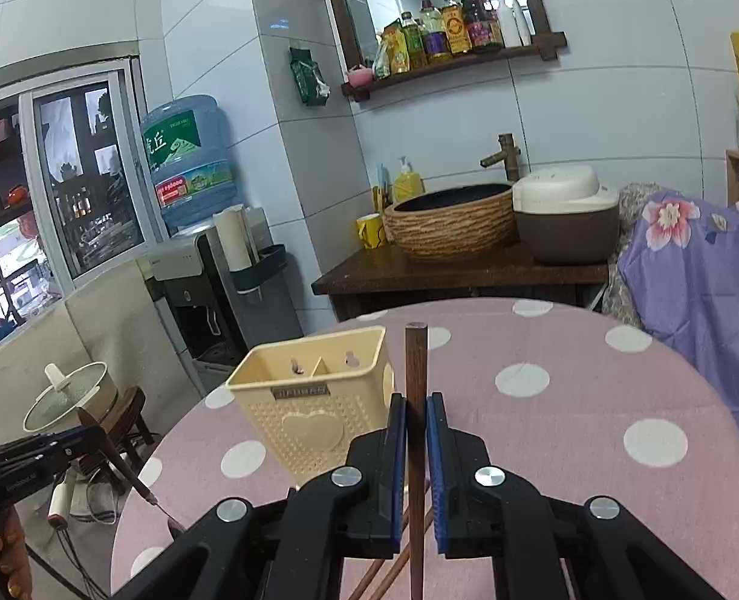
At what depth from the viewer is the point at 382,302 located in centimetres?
108.7

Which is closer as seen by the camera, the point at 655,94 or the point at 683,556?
the point at 683,556

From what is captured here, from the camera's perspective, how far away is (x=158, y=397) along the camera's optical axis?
3.602ft

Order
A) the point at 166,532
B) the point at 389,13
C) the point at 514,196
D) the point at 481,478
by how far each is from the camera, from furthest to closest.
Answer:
the point at 389,13 → the point at 514,196 → the point at 166,532 → the point at 481,478

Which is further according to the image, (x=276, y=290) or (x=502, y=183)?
(x=276, y=290)

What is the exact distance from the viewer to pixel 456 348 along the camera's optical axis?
21.55 inches

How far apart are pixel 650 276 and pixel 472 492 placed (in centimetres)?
73.6

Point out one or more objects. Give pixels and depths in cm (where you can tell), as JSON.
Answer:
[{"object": "dark wooden chopstick", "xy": [415, 368]}, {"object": "basket", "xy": [312, 404], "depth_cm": 29.6}]

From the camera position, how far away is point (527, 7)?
791mm

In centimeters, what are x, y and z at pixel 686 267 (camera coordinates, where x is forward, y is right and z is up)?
(52.1, 60.2, 6.8)

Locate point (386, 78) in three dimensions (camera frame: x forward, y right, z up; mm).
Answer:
(1060, 36, 721)

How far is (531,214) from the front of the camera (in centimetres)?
68.4

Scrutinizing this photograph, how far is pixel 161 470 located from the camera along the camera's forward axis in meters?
0.449

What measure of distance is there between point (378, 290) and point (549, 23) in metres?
0.981

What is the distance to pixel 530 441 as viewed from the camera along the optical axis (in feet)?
1.112

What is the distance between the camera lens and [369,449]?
0.097m

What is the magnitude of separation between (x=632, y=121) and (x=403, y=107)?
2.509 feet

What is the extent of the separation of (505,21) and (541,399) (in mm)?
1041
